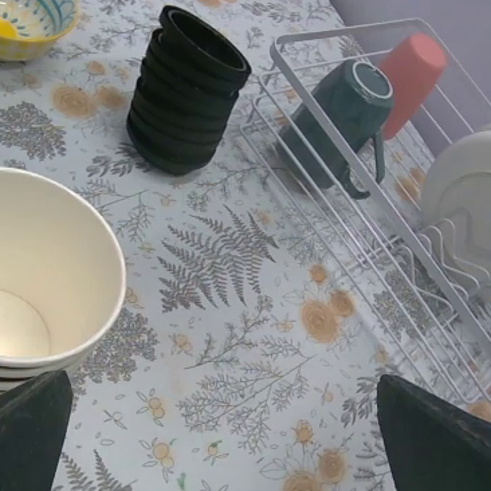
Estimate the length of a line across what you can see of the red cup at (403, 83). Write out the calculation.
True size ≈ 6.8 cm
Endpoints: (379, 63), (423, 100)
Apparent size = √((423 − 379)² + (100 − 63)²) = 57 px
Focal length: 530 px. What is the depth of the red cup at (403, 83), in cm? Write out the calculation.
Distance = focal length × true size / apparent size = 530 × 6.8 / 57 = 63.2 cm
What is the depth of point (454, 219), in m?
0.57
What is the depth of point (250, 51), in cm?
65.6
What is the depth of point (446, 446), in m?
0.10
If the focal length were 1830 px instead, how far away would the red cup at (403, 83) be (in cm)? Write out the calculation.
Distance = focal length × true size / apparent size = 1830 × 6.8 / 57 = 218.3 cm
